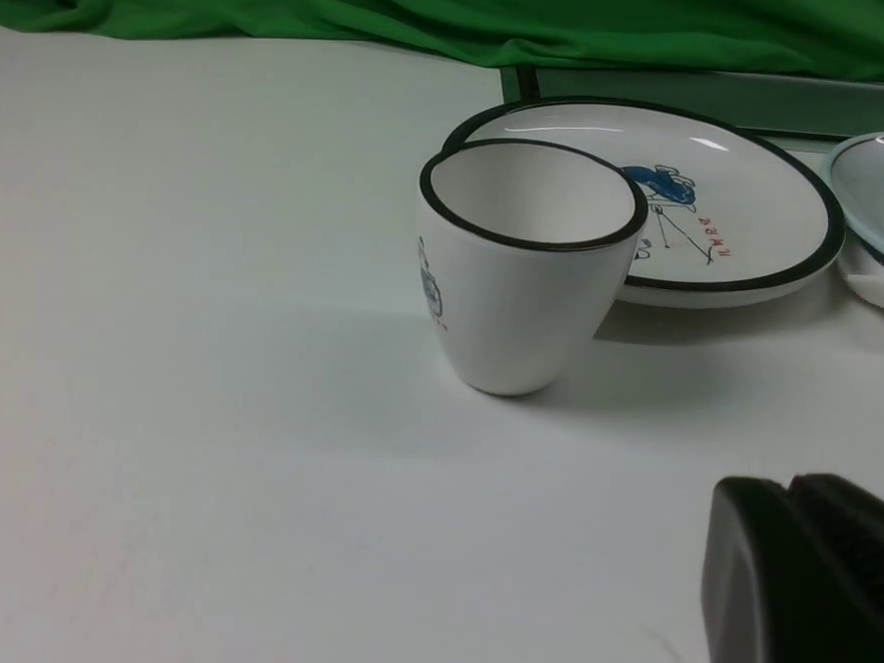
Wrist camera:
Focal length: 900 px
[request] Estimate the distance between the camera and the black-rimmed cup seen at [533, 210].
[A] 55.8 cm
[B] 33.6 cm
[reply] [B] 33.6 cm
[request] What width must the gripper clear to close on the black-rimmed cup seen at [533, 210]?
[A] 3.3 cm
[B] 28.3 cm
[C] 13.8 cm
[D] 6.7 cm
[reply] [D] 6.7 cm
